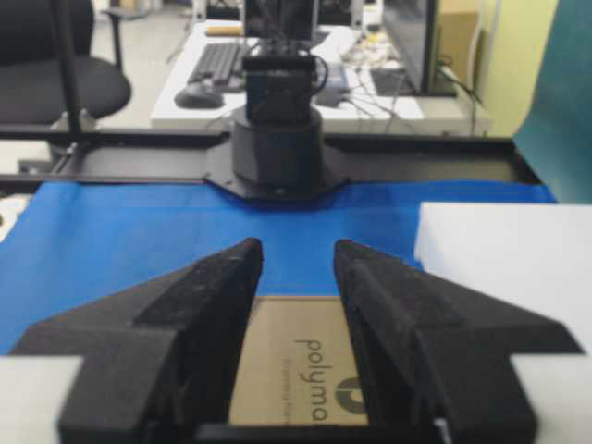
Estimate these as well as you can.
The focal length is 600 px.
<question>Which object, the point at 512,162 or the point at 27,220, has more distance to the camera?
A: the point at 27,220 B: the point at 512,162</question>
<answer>B</answer>
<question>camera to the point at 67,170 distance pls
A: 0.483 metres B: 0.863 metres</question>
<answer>B</answer>
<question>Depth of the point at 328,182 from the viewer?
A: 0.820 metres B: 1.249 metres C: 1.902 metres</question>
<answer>A</answer>
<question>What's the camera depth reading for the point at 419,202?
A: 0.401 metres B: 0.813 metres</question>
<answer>B</answer>
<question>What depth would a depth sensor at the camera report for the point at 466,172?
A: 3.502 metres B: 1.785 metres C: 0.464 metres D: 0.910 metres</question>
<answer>D</answer>
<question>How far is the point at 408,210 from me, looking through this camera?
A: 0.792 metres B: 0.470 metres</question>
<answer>A</answer>
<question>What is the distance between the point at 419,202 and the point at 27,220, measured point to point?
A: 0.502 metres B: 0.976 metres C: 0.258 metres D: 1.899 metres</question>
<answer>A</answer>
